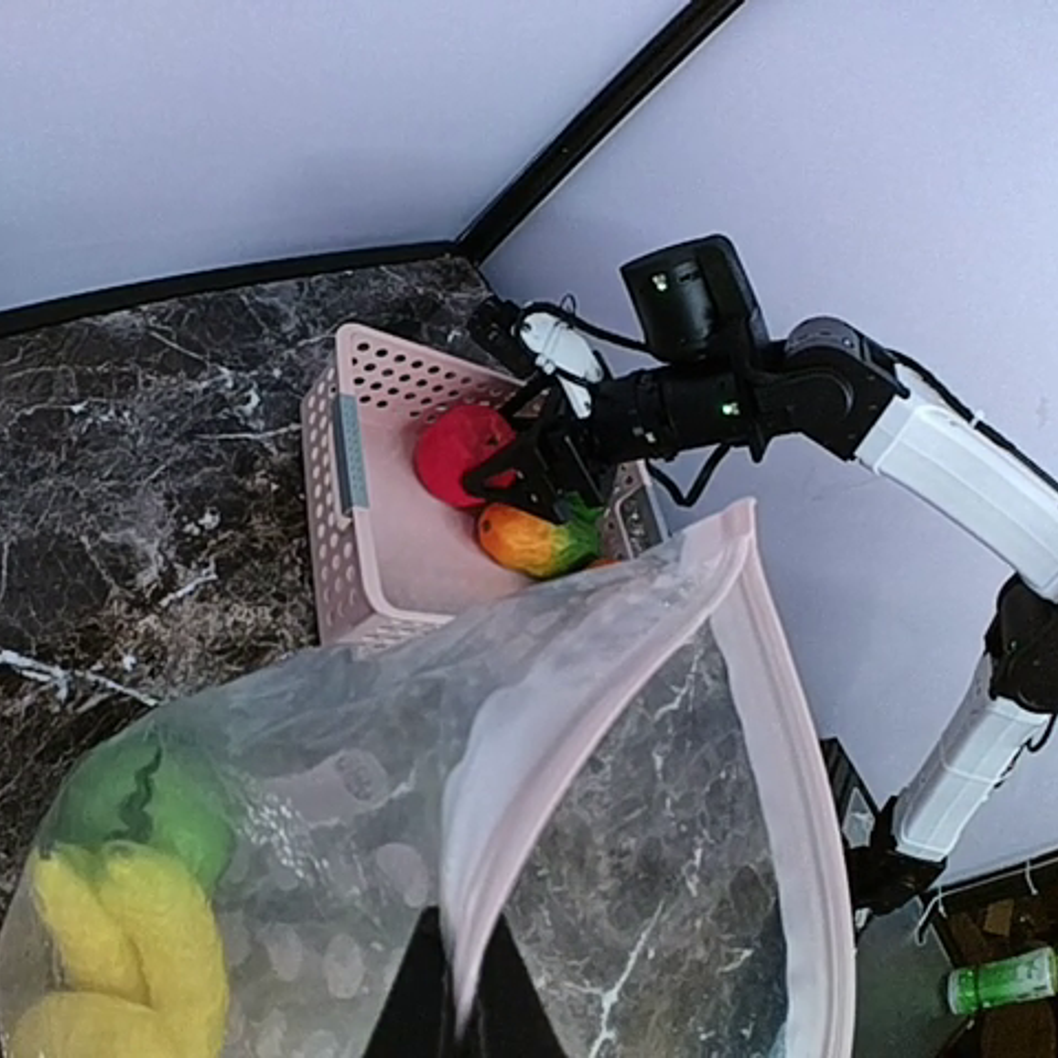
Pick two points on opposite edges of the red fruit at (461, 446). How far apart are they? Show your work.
Physical size: about 7.4 cm
Endpoints: (438, 496), (481, 407)
Size in the image = sqrt((481 - 438)^2 + (496 - 407)^2) = 99 px
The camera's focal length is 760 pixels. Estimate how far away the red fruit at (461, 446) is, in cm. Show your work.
Depth = focal length * physical size / size in the image = 760 * 7.4 / 99 = 56.8 cm
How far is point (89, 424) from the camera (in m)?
0.428
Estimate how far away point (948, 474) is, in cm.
37.7
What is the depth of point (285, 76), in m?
0.423
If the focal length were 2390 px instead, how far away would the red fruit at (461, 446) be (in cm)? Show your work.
Depth = focal length * physical size / size in the image = 2390 * 7.4 / 99 = 178.6 cm
